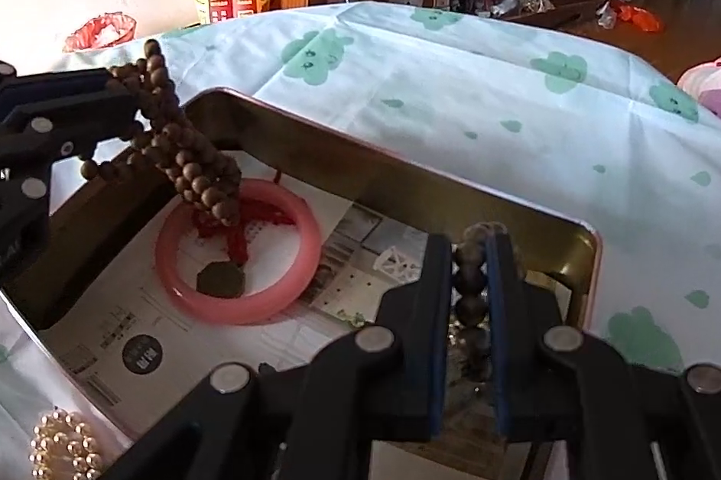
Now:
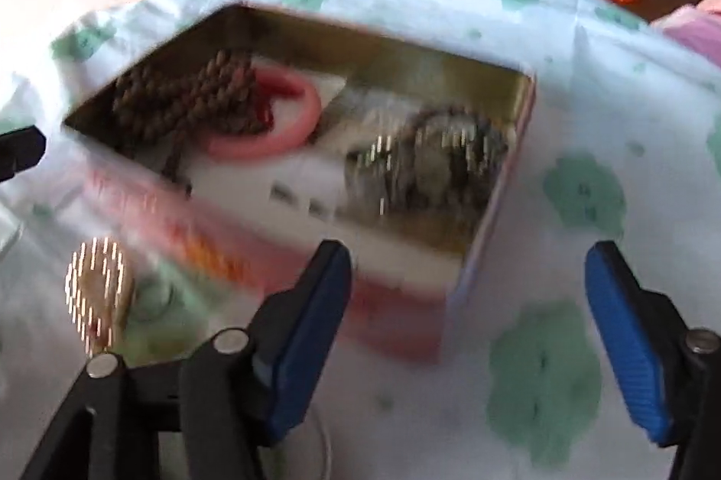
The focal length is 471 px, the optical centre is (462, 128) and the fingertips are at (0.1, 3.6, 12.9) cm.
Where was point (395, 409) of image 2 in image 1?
out of view
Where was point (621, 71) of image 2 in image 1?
[680, 182]
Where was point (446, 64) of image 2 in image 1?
[482, 199]
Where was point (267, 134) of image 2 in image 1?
[253, 286]
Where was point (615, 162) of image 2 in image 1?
[674, 320]
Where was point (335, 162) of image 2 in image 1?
[339, 331]
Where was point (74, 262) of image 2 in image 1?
[37, 433]
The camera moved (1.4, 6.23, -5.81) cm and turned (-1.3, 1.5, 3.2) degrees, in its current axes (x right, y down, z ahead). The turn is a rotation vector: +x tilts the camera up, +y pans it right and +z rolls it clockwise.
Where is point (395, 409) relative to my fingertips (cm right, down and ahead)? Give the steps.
Same point in image 1: out of view, so can't triangulate
Depth by eye ≈ 13.7 cm
Right of the camera ≈ -2.3 cm
Down from the camera ≈ 9.5 cm
From the fingertips = (right, down, depth) − fingertips = (-2.3, 9.5, 13.7) − (0.1, 3.6, 12.9) = (-2.4, 5.9, 0.8) cm
Between the fingers? no
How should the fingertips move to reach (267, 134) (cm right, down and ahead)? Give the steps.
Same point in image 1: (253, 286)
Lens distortion: too large to triangulate
Depth by eye ≈ 23.5 cm
Right of the camera ≈ -10.4 cm
Down from the camera ≈ 0.3 cm
From the fingertips = (right, down, depth) − fingertips = (-10.4, 0.3, 23.5) − (0.1, 3.6, 12.9) = (-10.5, -3.3, 10.6) cm
Between the fingers? no
